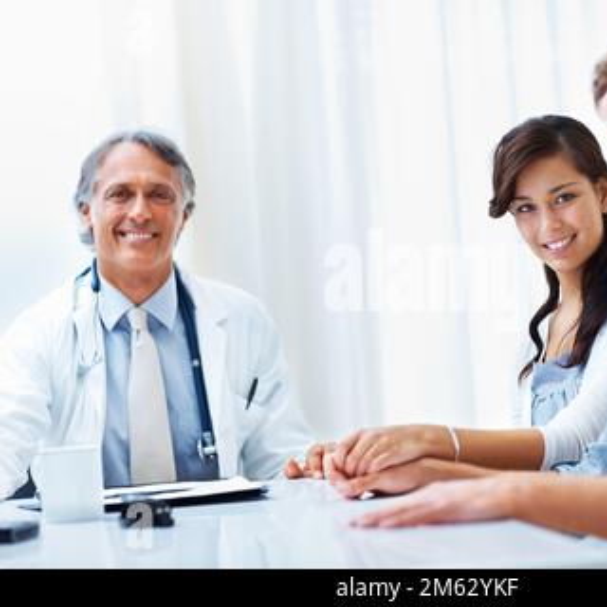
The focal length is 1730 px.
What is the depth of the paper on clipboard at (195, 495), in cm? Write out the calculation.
Endpoints: (102, 501), (268, 486)
Physical size ≈ 20.2 cm
Apparent size = sqrt((268 - 102)^2 + (501 - 486)^2) = 167 px
Depth = focal length * physical size / apparent size = 1730 * 20.2 / 167 = 209.3 cm
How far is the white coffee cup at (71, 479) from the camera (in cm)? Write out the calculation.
Endpoints: (66, 446), (66, 522)
Physical size ≈ 8.7 cm
Apparent size = 522 - 446 = 76 px
Depth = focal length * physical size / apparent size = 1730 * 8.7 / 76 = 198.0 cm
